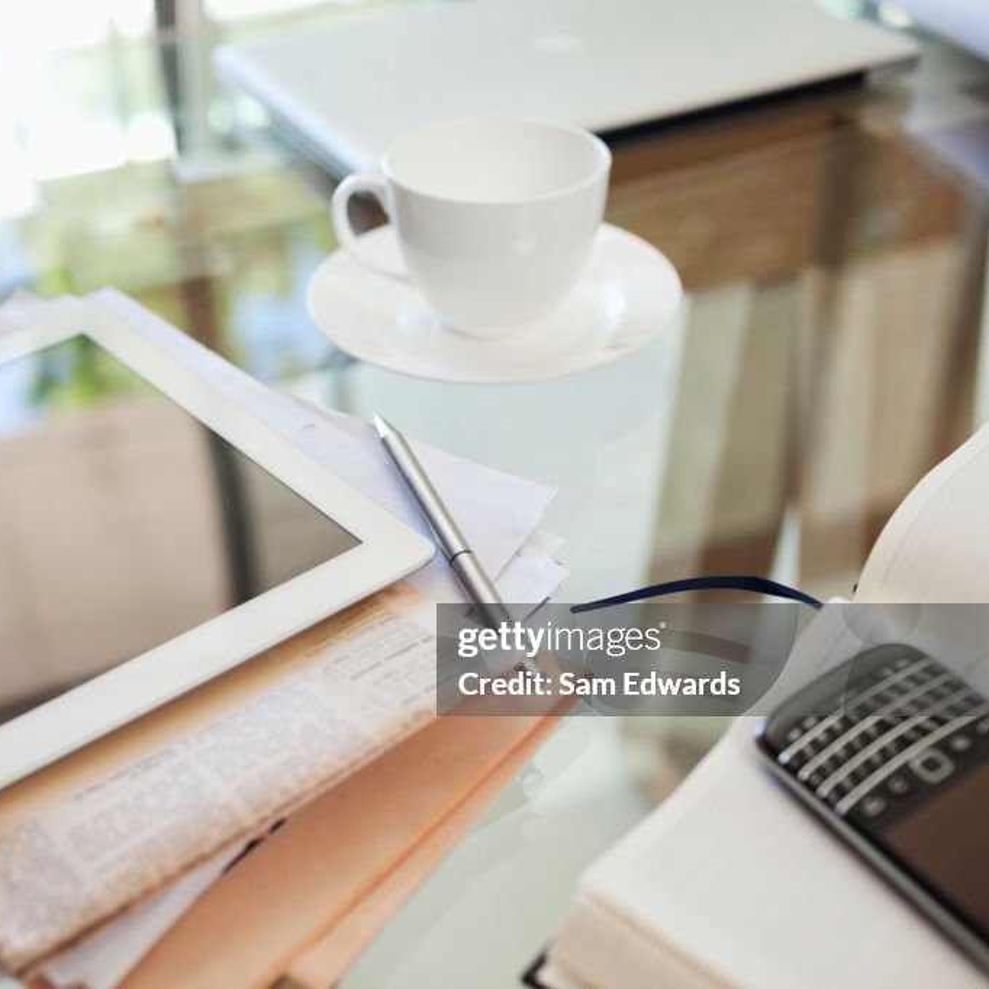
Q: The white saucer length?
A: 14 cm
Q: What's the z-distance of the tablet from the camera?
A: 63 cm
Q: To grasp the white coffee cup, what opening width is needed?
A: 8 cm
